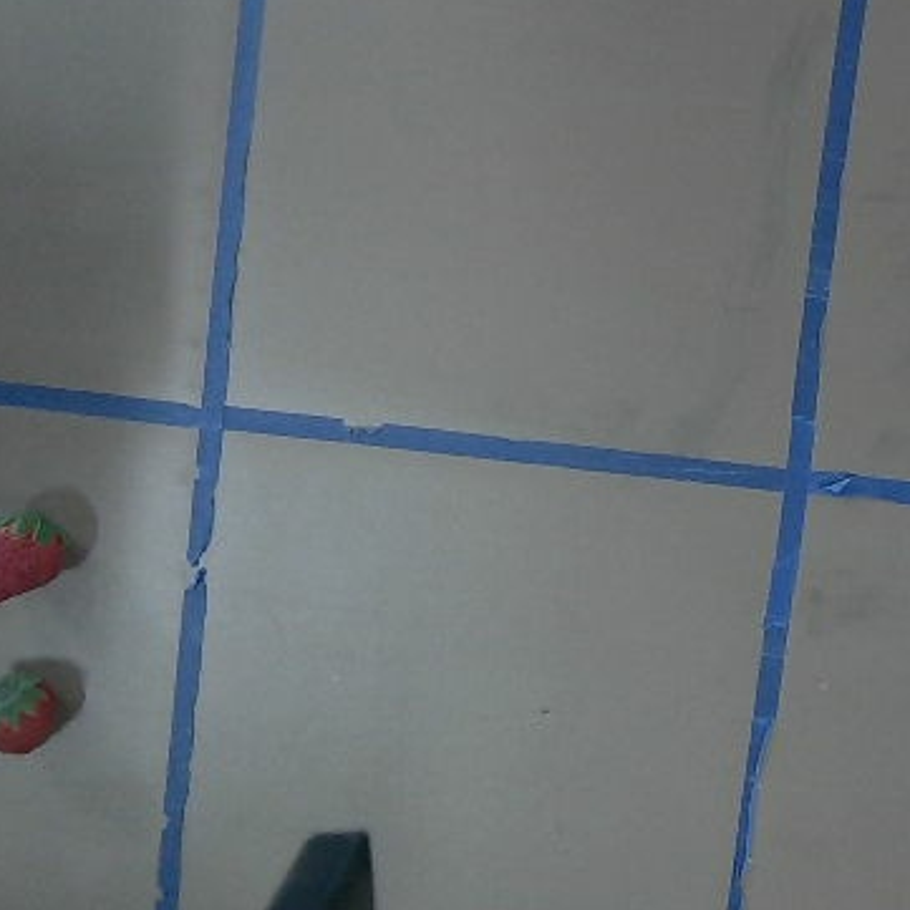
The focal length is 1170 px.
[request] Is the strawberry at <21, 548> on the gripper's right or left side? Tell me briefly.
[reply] left
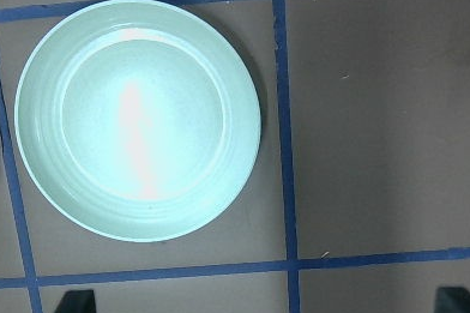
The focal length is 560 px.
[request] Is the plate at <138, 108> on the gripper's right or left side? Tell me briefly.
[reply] left
